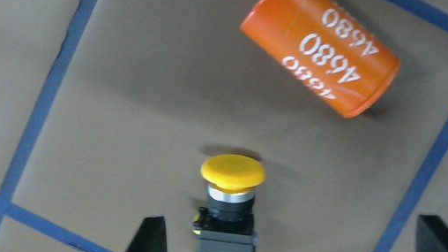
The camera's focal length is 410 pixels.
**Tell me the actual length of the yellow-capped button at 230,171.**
Around 3.7 cm.

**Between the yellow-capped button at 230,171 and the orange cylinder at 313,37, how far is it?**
Around 9.2 cm.

